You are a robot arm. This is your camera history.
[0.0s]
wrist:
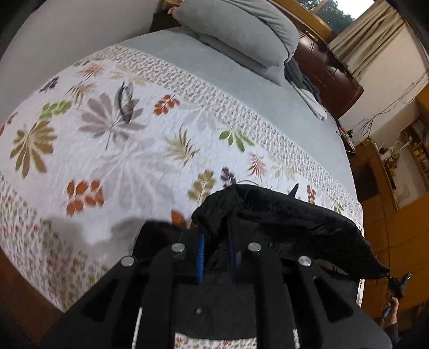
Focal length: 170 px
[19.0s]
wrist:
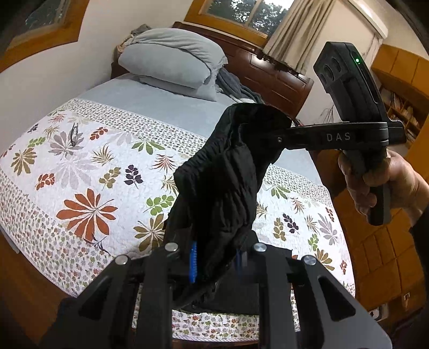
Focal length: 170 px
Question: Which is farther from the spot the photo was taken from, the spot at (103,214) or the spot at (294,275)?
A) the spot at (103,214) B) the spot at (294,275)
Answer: A) the spot at (103,214)

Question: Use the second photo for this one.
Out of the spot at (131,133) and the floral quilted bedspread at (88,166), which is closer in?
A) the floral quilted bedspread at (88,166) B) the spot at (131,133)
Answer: A) the floral quilted bedspread at (88,166)

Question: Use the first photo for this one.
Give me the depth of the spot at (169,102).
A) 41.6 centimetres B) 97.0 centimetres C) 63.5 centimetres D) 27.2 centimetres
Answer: A) 41.6 centimetres

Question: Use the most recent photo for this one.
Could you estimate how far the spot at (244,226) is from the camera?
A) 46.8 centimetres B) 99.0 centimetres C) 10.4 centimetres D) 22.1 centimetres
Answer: C) 10.4 centimetres

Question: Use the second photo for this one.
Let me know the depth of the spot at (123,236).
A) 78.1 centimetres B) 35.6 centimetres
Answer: B) 35.6 centimetres

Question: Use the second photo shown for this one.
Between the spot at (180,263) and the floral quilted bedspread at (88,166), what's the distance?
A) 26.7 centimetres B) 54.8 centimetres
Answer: B) 54.8 centimetres

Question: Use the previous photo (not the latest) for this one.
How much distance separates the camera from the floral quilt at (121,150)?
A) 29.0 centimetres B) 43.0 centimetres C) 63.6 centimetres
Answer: A) 29.0 centimetres

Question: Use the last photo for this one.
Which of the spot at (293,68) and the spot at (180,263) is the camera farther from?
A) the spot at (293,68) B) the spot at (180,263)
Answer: A) the spot at (293,68)

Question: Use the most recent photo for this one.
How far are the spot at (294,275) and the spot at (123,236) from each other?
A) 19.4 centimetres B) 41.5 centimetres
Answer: B) 41.5 centimetres

